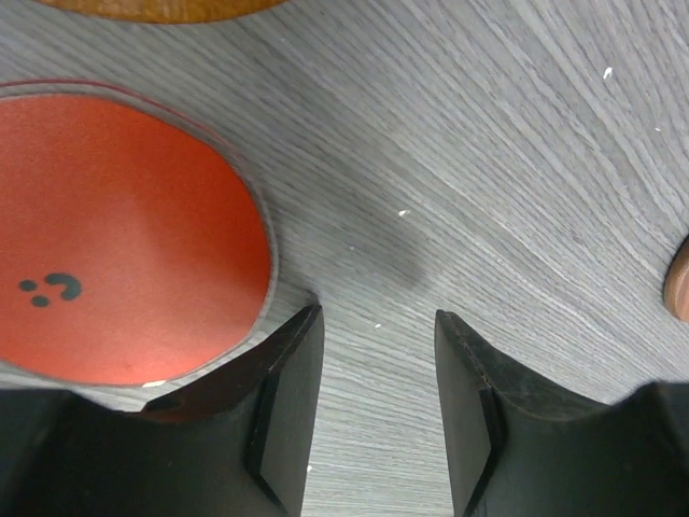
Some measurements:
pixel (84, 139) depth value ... 10.0 centimetres.
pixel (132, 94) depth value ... 9.8 centimetres.
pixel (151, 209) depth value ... 11.3 centimetres.
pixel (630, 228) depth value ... 17.5 centimetres.
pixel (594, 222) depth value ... 16.7 centimetres.
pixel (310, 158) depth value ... 11.9 centimetres.
